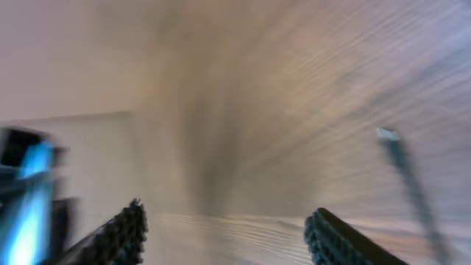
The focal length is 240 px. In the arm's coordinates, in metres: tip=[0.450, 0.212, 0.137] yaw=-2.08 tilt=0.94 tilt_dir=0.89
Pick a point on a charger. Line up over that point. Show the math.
Charger: pixel (390, 136)
Spot straight below the gripper: (390, 145)
Error right in the image ≈ -0.001 m
Error up in the image ≈ 0.006 m
Image right, in the arm's axes = (cos(yaw), sin(yaw)) = (cos(-2.08), sin(-2.08)) = (-0.487, -0.873)
Image up, in the arm's axes = (-sin(yaw), cos(yaw)) = (0.873, -0.487)
Move = error right × image right + error up × image up = -0.001 × (-0.487, -0.873) + 0.006 × (0.873, -0.487) = (0.006, -0.002) m
New position = tip + move = (0.450, 0.212) + (0.006, -0.002) = (0.456, 0.210) m
Length of the move = √(0.006² + (-0.002)²) = 0.006 m
Lined up already (within 0.02 m)? 0.006 < 0.02, so yes
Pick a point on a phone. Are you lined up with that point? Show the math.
Phone: pixel (29, 206)
Spot straight below the gripper: (390, 145)
Error right in the image ≈ -0.135 m
Error up in the image ≈ -0.037 m
Image right, in the arm's axes = (cos(yaw), sin(yaw)) = (cos(-2.08), sin(-2.08)) = (-0.487, -0.873)
Image up, in the arm's axes = (-sin(yaw), cos(yaw)) = (0.873, -0.487)
Move = error right × image right + error up × image up = -0.135 × (-0.487, -0.873) + (-0.037) × (0.873, -0.487) = (0.033, 0.136) m
New position = tip + move = (0.450, 0.212) + (0.033, 0.136) = (0.483, 0.348) m
Length of the move = √(0.033² + 0.136²) = 0.140 m
Lined up (within 0.02 m)? 0.140 ≥ 0.02, so no
